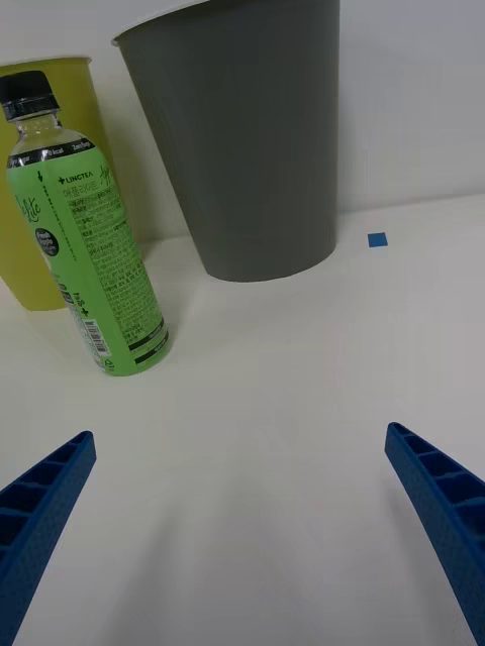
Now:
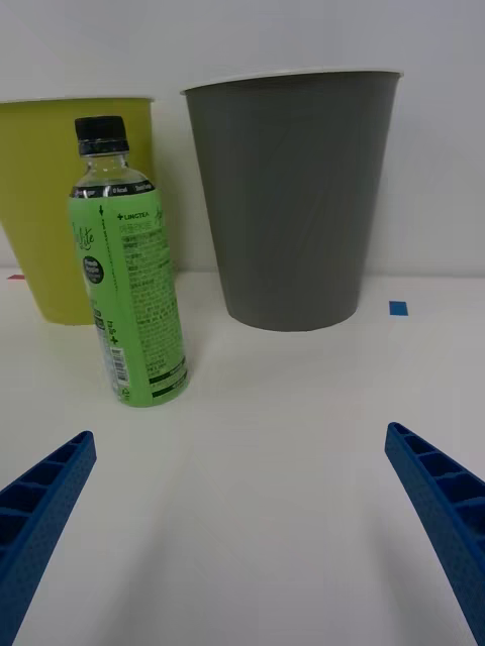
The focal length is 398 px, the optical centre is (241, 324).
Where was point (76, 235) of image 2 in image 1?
[22, 208]
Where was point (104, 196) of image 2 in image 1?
[41, 161]
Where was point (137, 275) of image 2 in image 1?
[94, 240]
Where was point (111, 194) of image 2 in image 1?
[47, 157]
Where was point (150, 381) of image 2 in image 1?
[129, 347]
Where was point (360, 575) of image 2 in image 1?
[354, 496]
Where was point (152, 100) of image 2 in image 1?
[88, 60]
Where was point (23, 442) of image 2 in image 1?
[14, 427]
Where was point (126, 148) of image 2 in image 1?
[55, 105]
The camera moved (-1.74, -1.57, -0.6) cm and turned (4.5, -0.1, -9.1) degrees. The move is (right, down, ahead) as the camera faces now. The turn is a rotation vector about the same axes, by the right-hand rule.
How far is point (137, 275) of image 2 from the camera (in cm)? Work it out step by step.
Match in image 1: (94, 240)
Lens distortion: small
With the camera's turn undone = (94, 240) rotated by (-4.5, 0.1, 9.1) degrees = (109, 250)
Disparity in x = 109 − 137 = -28 px
Pixels from centre = 109 − 241 = -132 px
Depth = (focal length × move right − pixels from centre × move ahead) / disparity = (398 × (-1.74) − (-132) × (-0.6)) / (-28) = (-692.52 − 79.2) / (-28) = -771.72 / (-28) = 27.6 cm
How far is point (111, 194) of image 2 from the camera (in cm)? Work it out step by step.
Match in image 1: (47, 157)
Lens distortion: small
With the camera's turn undone = (47, 157) rotated by (-4.5, 0.1, 9.1) degrees = (79, 165)
Disparity in x = 79 − 111 = -32 px
Pixels from centre = 79 − 241 = -162 px
Depth = (focal length × move right − pixels from centre × move ahead) / disparity = (398 × (-1.74) − (-162) × (-0.6)) / (-32) = (-692.52 − 97.2) / (-32) = -789.72 / (-32) = 24.7 cm
